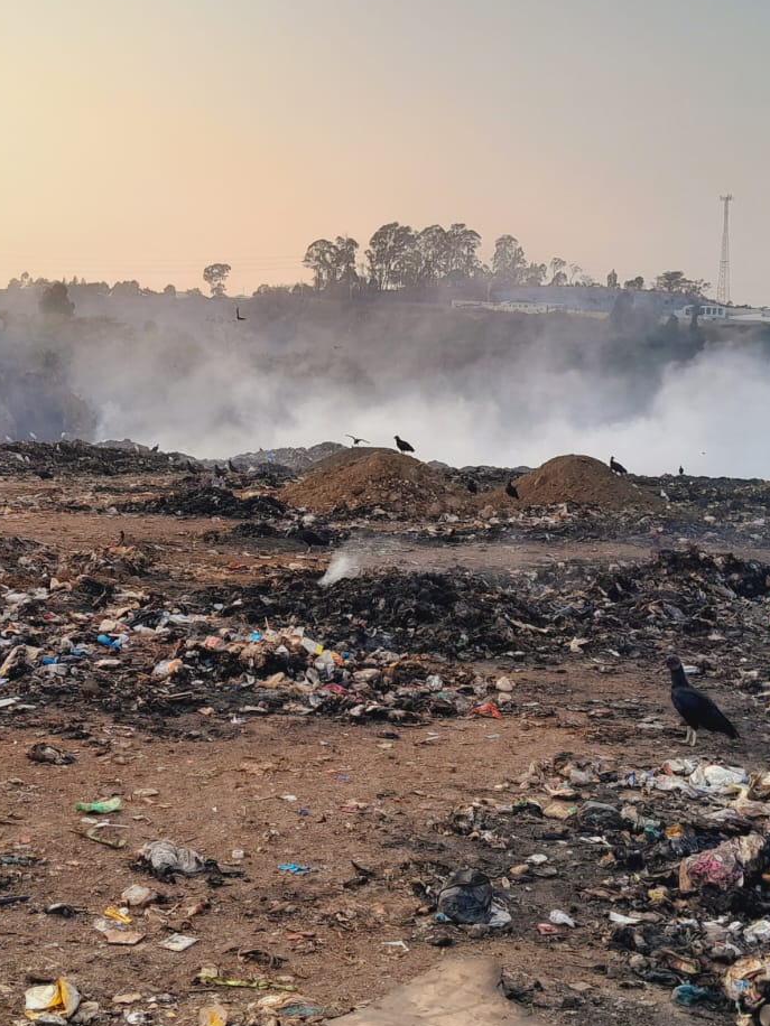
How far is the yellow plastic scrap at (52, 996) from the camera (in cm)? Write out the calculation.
Edge pixels: (24, 998), (80, 998)
Real size: about 18.1 cm
Size in the image = 80 - 24 = 56 px
Focal length: about 1040 px
Depth = focal length * real size / size in the image = 1040 * 18.1 / 56 = 336.1 cm
